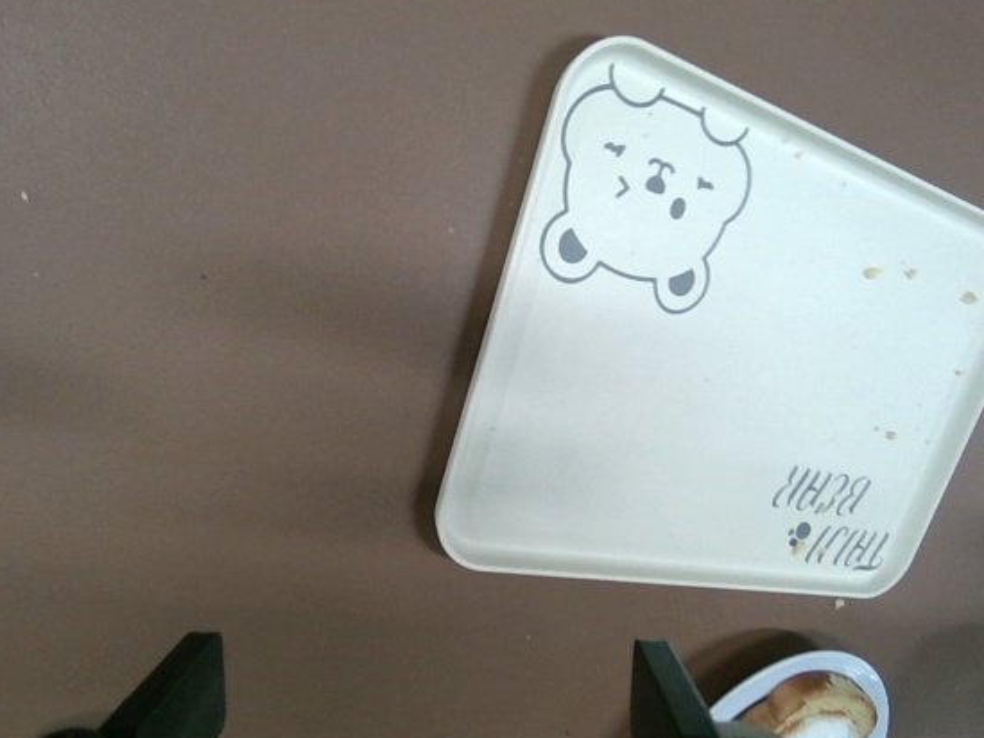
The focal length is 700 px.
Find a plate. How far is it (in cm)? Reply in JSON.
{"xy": [789, 669], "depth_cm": 45.4}
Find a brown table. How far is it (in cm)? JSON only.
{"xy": [164, 335], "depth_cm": 28.7}
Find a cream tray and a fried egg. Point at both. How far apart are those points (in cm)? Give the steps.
Cream tray: at (739, 427), depth ≈ 41.3 cm
Fried egg: at (818, 722), depth ≈ 45.4 cm
Gap in the image plane ≈ 20.7 cm
Depth gap = 45.4 - 41.3 = 4.1 cm
Total distance = √(gap in the image plane² + depth gap²) = √(20.7² + 4.1²) = 21.1 cm
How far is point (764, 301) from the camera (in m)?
0.391
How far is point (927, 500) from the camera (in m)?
0.492
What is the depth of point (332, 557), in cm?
34.6
